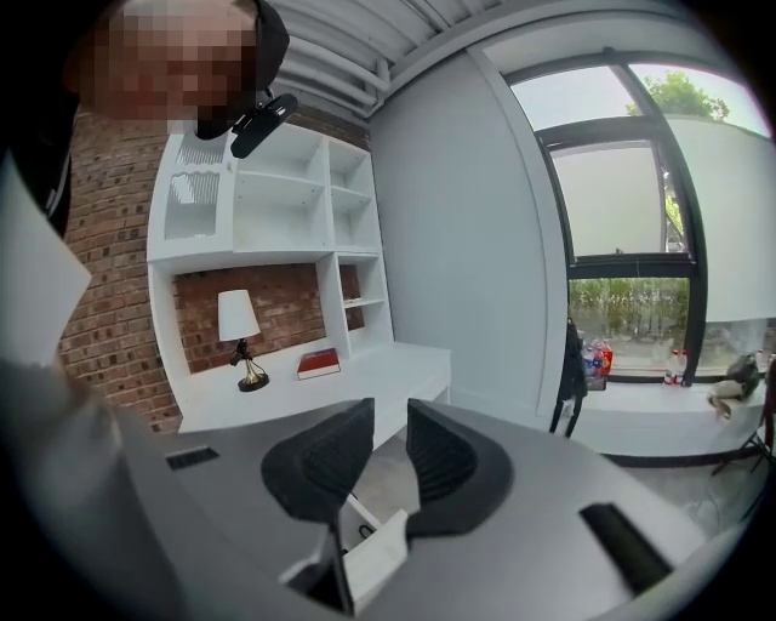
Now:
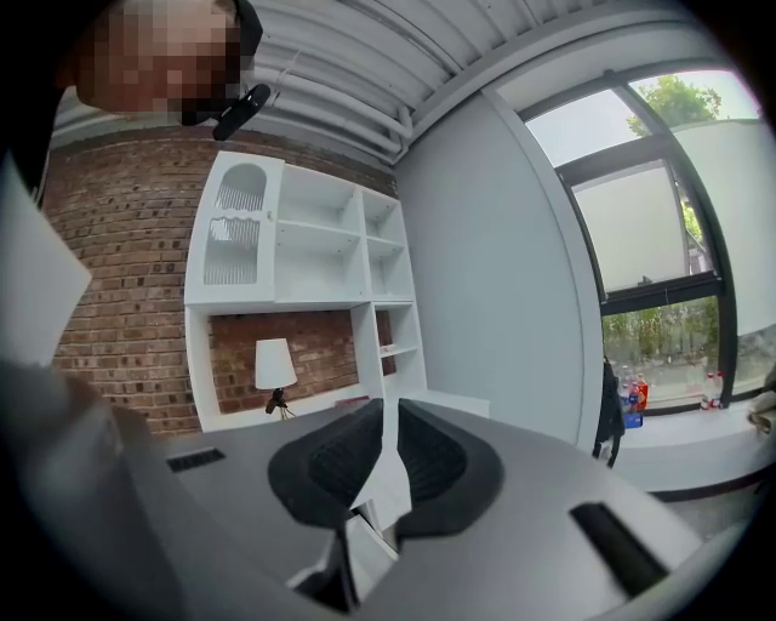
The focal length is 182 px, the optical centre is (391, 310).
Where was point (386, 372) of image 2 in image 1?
[353, 326]
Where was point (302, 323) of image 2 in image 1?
[266, 277]
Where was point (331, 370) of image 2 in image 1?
[298, 325]
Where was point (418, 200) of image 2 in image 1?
[392, 155]
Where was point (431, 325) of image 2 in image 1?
[399, 281]
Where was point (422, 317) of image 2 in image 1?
[389, 270]
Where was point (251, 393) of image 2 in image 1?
[219, 351]
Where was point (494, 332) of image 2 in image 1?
[459, 287]
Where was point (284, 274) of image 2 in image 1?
[244, 225]
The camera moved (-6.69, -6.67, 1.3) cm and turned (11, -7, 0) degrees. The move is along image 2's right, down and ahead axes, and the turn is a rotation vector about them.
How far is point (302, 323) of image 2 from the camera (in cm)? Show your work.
Same point in image 1: (266, 277)
Lens distortion: too large to triangulate
Depth ≈ 91.6 cm
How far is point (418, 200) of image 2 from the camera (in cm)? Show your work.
Same point in image 1: (392, 155)
Lens distortion: too large to triangulate
Depth ≈ 133.1 cm
